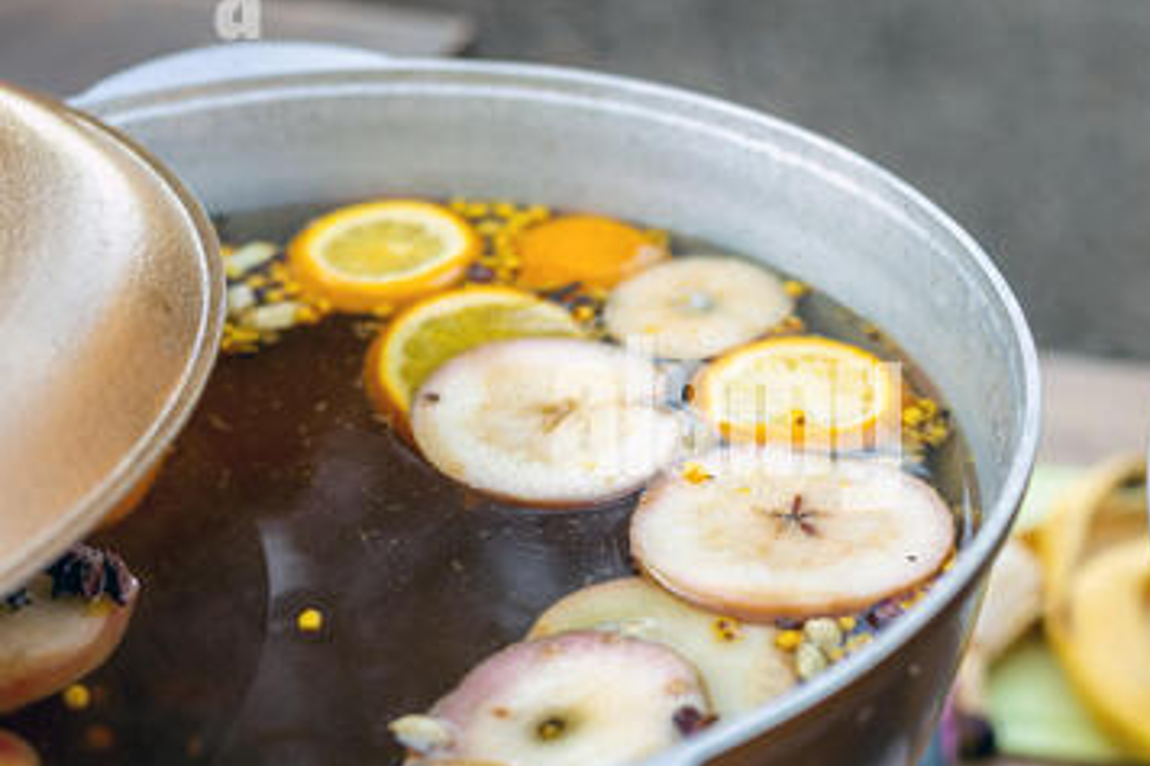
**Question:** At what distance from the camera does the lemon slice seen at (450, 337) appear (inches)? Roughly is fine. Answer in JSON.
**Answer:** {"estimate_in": 24}

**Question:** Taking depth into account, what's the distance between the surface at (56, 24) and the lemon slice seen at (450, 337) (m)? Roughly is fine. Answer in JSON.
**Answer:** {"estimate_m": 0.37}

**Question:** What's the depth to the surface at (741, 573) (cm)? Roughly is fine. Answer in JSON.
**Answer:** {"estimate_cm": 53}

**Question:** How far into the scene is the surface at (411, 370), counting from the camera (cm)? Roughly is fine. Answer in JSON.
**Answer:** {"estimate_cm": 59}

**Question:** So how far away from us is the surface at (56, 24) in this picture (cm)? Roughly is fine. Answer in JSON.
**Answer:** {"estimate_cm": 89}

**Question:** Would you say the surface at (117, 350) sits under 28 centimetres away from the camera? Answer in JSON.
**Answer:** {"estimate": false}

